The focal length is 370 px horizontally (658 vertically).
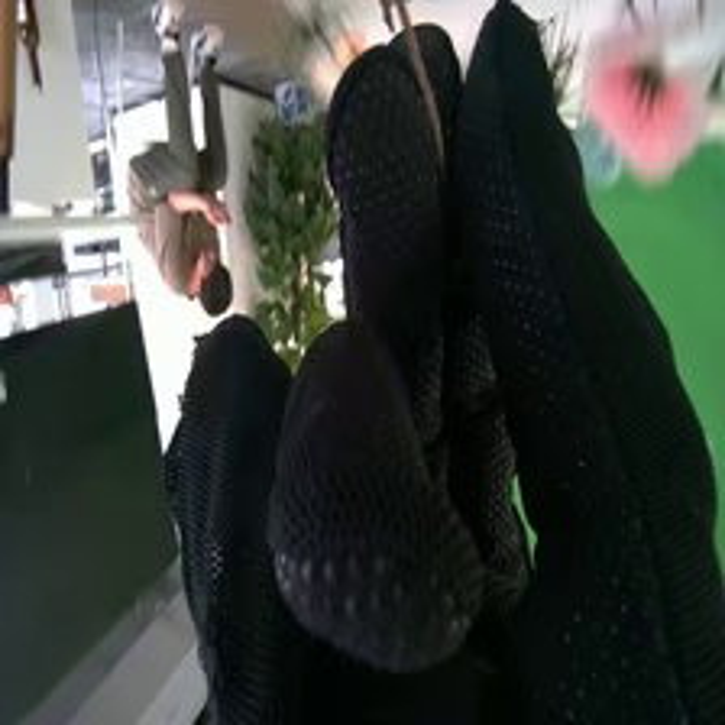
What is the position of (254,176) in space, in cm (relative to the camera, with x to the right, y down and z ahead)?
(-87.5, -80.7, 285.5)

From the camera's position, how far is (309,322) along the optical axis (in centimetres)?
292.9

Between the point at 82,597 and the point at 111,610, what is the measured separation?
2.30 inches

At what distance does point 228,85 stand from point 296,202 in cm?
67.0

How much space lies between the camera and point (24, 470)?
2.053ft

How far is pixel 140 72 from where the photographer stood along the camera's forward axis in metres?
2.384

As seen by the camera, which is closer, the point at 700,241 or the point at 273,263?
the point at 700,241

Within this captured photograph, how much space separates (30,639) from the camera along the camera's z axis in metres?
0.623

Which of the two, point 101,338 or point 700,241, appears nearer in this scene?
point 101,338

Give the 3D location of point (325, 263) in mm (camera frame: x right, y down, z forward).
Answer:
(-329, -437, 2967)

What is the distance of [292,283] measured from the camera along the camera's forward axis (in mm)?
2898

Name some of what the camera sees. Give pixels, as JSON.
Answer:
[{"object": "stem", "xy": [425, 98]}]

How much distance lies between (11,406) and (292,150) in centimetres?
238.1

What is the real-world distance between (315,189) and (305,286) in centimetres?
43.1

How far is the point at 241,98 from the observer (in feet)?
9.072

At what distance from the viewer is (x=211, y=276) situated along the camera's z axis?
201.1cm

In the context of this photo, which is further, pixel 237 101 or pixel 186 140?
pixel 237 101

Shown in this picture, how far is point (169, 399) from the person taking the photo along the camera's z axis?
299.8cm
